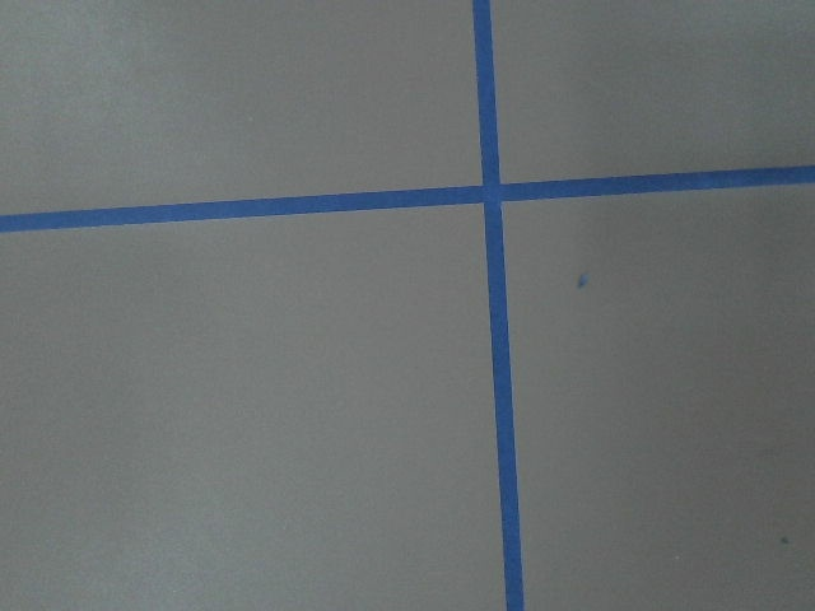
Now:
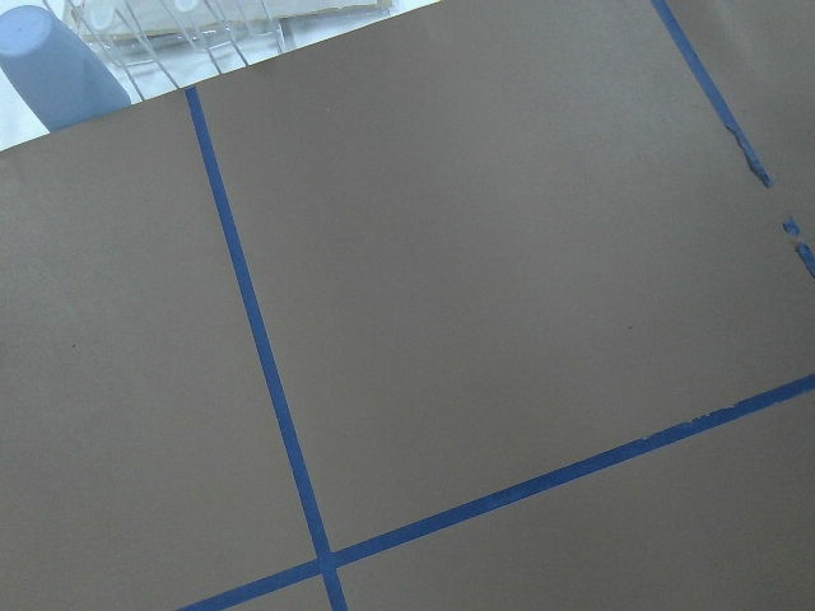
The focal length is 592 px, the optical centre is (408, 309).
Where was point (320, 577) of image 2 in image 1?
[481, 205]
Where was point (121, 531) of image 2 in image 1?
[255, 96]
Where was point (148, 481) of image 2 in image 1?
[297, 47]
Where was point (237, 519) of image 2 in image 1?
[395, 120]
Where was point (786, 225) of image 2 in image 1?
out of view
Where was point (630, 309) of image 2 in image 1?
out of view
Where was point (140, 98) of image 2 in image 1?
out of view
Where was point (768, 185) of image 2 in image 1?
out of view
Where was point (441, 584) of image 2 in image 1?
[614, 256]
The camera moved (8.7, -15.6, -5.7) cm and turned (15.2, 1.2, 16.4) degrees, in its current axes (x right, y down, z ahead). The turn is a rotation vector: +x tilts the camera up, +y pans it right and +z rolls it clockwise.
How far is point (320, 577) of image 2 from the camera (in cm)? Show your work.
Same point in image 1: (481, 205)
Lens distortion: small
Without the rotation = (481, 205) rotated by (-15.2, -1.2, -16.4) degrees = (458, 347)
Shift in y = 347 - 577 = -230 px
Pixels from centre = 347 - 309 = 38 px
Depth = (focal length · move down - pixels from centre · move ahead) / shift = (592 · (-15.6) - 38 · (-5.7)) / (-230) = (-9235.2 - (-216.6)) / (-230) = -9018.6 / (-230) = 39.2 cm
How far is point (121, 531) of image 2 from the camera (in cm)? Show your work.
Same point in image 1: (255, 96)
Lens distortion: small
Without the rotation = (255, 96) rotated by (-15.2, -1.2, -16.4) degrees = (219, 309)
Shift in y = 309 - 531 = -222 px
Pixels from centre = 309 - 309 = 0 px
Depth = (focal length · move down - pixels from centre · move ahead) / shift = (592 · (-15.6) - 0 · (-5.7)) / (-222) = (-9235.2 - 0) / (-222) = -9235.2 / (-222) = 41.6 cm
